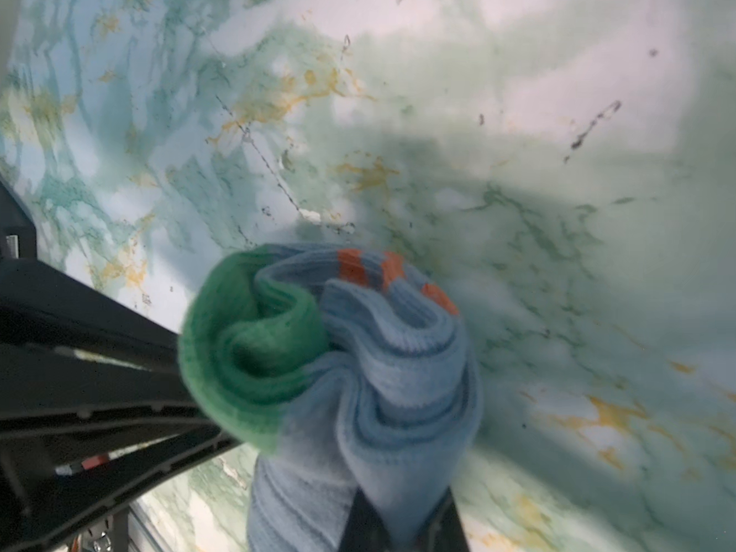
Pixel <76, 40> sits 22.0 cm from the camera.
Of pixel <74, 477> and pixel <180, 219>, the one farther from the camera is pixel <180, 219>.
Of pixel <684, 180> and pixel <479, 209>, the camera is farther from pixel <479, 209>.
